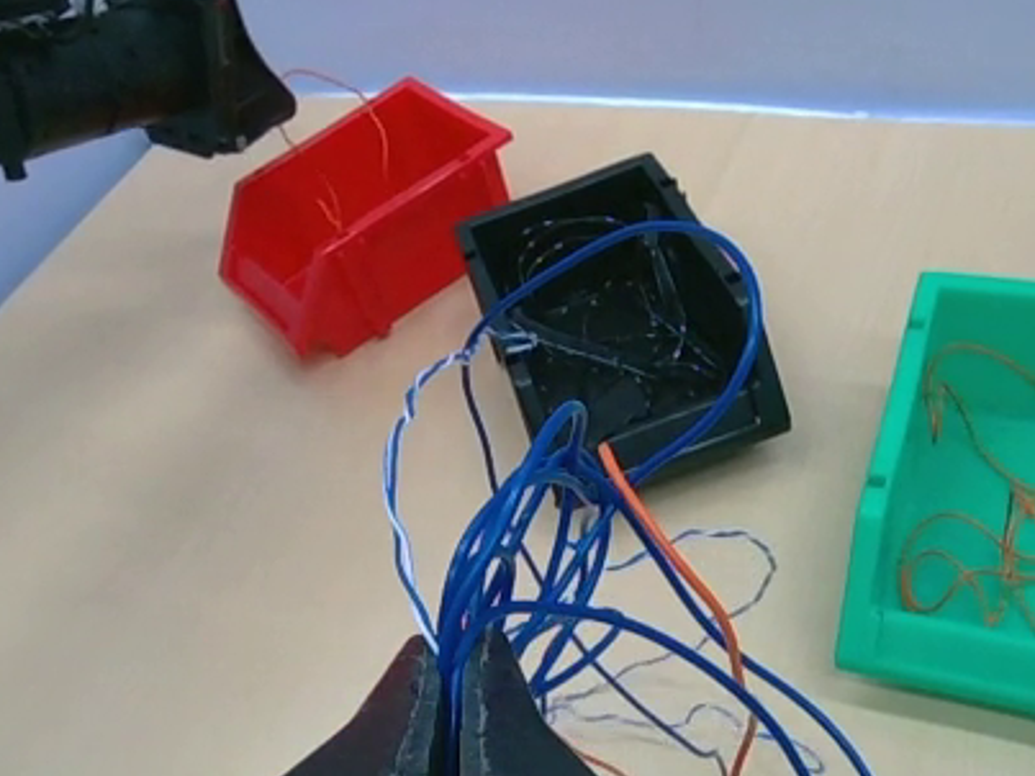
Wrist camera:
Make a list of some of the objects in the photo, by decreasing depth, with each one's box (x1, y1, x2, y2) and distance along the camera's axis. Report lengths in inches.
red plastic bin: [218, 80, 511, 357]; 22.8 in
black plastic bin: [457, 154, 791, 478]; 21.7 in

